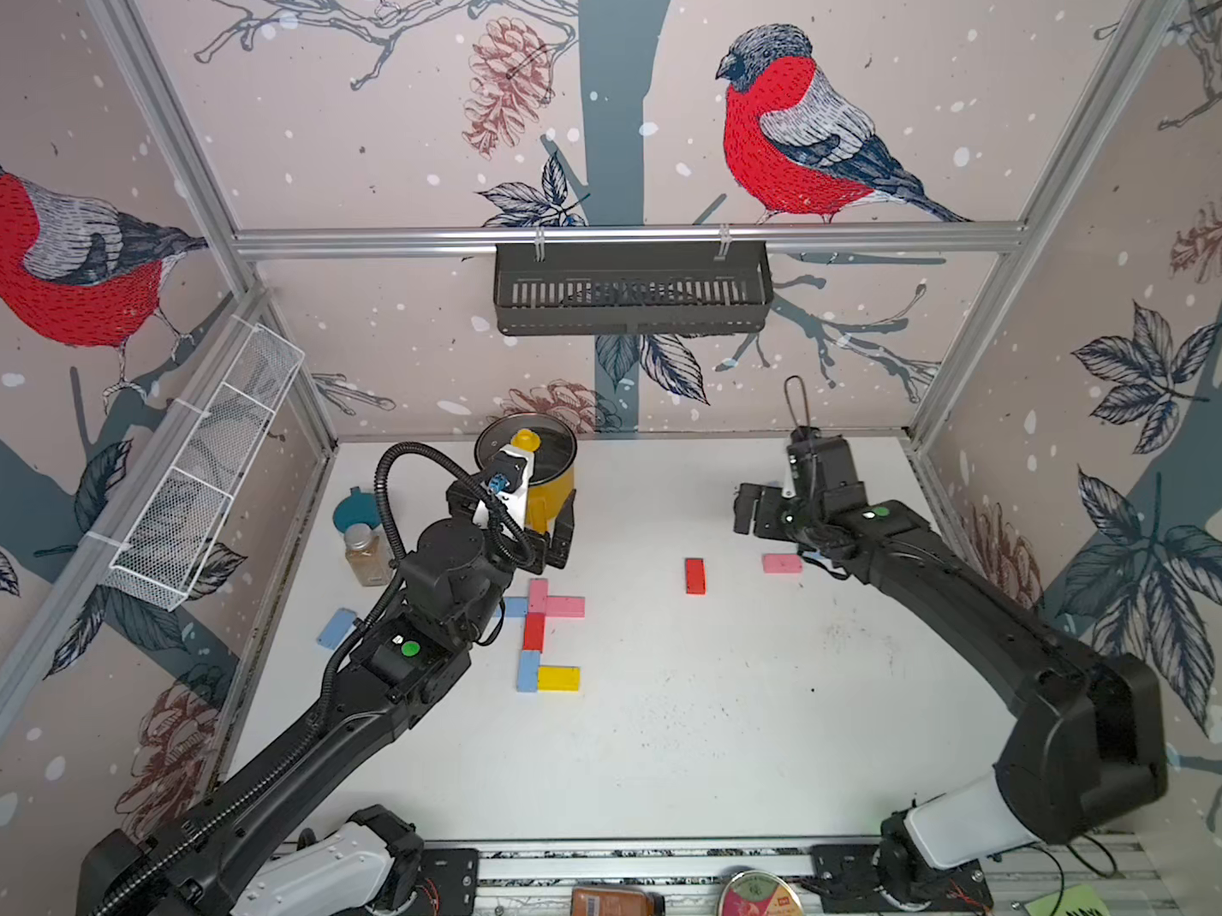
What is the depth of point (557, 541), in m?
0.65
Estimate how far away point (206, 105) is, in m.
0.82
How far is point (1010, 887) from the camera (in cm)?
75.0
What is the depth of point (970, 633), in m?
0.51
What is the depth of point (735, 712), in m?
0.89
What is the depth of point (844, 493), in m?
0.67
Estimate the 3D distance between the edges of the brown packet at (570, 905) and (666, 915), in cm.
10.7
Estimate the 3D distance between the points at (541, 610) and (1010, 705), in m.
0.64
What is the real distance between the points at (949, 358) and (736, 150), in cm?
56.2
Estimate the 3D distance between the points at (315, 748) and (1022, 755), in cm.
52.4
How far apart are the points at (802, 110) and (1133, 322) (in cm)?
48.8
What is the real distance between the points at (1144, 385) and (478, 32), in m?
0.91
